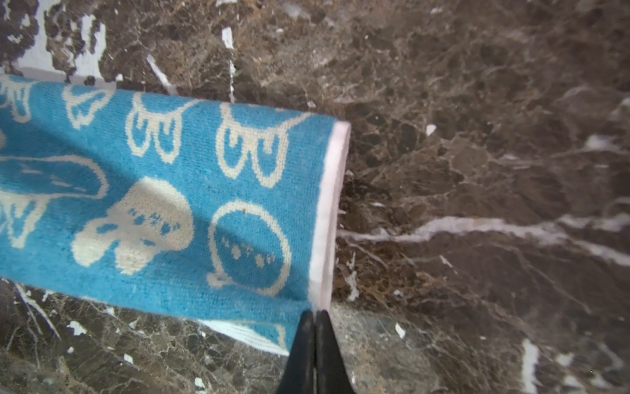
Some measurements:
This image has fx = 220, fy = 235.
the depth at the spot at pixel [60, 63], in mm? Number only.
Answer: 158
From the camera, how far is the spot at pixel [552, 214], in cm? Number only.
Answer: 10.0
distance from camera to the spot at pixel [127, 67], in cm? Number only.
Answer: 14.5
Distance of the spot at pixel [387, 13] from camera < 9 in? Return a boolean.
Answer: True
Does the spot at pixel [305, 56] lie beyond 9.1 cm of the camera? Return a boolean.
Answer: True
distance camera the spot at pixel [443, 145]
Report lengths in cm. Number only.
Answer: 10.7
